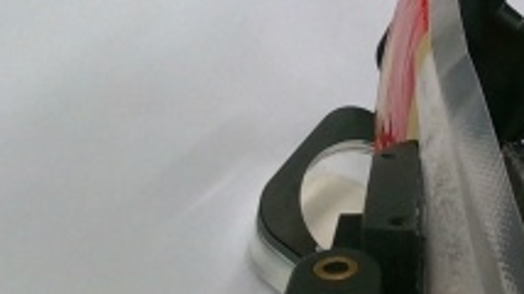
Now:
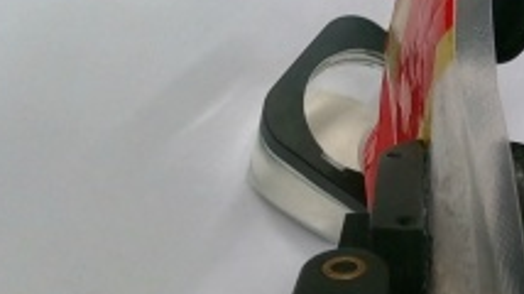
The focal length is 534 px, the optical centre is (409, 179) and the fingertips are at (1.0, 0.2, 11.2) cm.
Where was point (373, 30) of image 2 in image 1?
[370, 119]
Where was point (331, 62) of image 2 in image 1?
[330, 152]
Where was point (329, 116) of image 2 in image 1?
[326, 203]
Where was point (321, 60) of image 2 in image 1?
[321, 150]
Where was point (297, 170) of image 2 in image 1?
[291, 262]
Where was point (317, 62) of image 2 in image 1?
[316, 152]
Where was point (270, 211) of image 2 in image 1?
[268, 293]
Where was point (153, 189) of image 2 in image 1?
[152, 270]
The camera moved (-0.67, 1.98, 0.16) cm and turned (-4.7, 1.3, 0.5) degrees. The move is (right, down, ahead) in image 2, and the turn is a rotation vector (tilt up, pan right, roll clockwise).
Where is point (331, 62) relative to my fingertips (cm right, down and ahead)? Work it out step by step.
In image 1: (330, 152)
Lens distortion: small
With the camera's turn undone = (330, 152) rotated by (4.7, -1.3, -0.5) degrees = (316, 108)
Shift in y = 108 - 62 = 46 px
Pixels from centre = 108 - 179 = -71 px
Depth = (focal length × move down - pixels from centre × move ahead) / shift = (534 × 1.98 - (-71) × 0.16) / 46 = (1057.32 - (-11.36)) / 46 = 1068.68 / 46 = 23.2 cm
Right of the camera = (x - centre x) × depth / focal length = (331 - 409) × 23.2 / 534 = -3.4 cm
Down from the camera = (y - centre y) × depth / focal length = (62 - 179) × 23.2 / 534 = -5.1 cm
From the fingertips = (right, down, depth) - fingertips = (-3.4, -5.1, 23.2) - (1.0, 0.2, 11.2) = (-4.4, -5.3, 12.0) cm
Is that point where the fingertips would close? no
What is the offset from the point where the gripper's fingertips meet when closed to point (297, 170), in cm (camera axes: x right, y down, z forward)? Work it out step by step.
In image 1: (291, 262)
Lens distortion: small
With the camera's turn undone = (291, 262) rotated by (4.7, -1.3, -0.5) degrees = (280, 219)
Shift in y = 219 - 170 = 49 px
Pixels from centre = 219 - 179 = 40 px
Depth = (focal length × move down - pixels from centre × move ahead) / shift = (534 × 1.98 - 40 × 0.16) / 49 = (1057.32 - 6.4) / 49 = 1050.92 / 49 = 21.4 cm
Right of the camera = (x - centre x) × depth / focal length = (297 - 409) × 21.4 / 534 = -4.5 cm
Down from the camera = (y - centre y) × depth / focal length = (170 - 179) × 21.4 / 534 = -0.4 cm
From the fingertips = (right, down, depth) - fingertips = (-4.5, -0.4, 21.4) - (1.0, 0.2, 11.2) = (-5.5, -0.6, 10.2) cm
Is that point where the fingertips would close? no
